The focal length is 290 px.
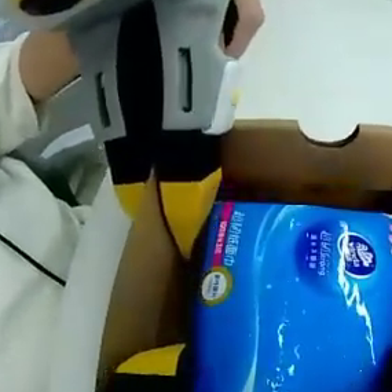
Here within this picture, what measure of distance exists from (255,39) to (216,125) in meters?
0.347

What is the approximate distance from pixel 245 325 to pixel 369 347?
5.0 cm

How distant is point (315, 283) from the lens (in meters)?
0.105

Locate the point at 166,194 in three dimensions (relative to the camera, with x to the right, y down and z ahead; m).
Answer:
(-0.013, -0.001, 0.129)

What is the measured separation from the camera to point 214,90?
0.344 feet

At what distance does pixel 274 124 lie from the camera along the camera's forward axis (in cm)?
12.8

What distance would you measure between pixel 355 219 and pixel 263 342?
70 mm

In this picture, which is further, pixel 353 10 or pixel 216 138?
pixel 353 10

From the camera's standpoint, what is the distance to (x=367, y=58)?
0.309 metres

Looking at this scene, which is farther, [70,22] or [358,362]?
[70,22]

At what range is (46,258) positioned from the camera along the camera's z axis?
250 millimetres

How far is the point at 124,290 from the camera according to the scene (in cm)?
10.2

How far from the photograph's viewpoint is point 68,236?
0.962 feet

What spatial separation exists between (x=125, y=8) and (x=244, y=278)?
124 mm

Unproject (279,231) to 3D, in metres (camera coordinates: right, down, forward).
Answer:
(0.036, 0.016, 0.122)

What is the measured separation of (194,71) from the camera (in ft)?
0.340

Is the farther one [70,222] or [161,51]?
[70,222]
